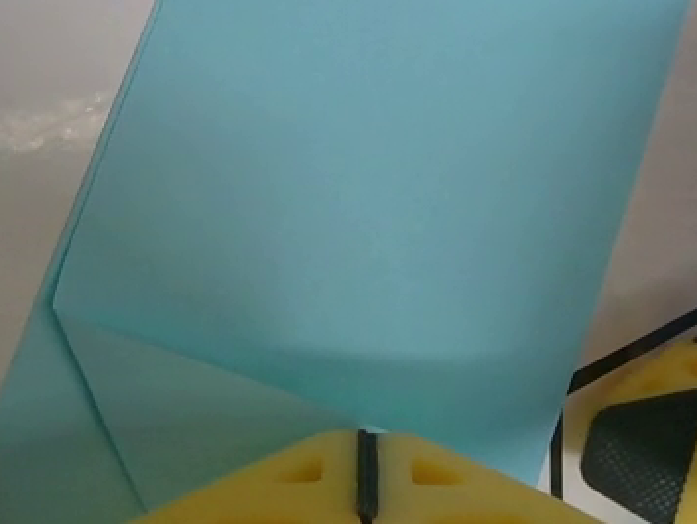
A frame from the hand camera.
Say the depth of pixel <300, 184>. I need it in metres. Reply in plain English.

Pixel <300, 184> sits about 0.104 metres away.

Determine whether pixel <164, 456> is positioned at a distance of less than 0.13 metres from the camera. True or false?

true

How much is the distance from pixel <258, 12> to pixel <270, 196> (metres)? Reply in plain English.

Best guess: 0.023 metres.

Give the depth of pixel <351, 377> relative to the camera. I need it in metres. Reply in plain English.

The camera is 0.115 metres from pixel <351, 377>.

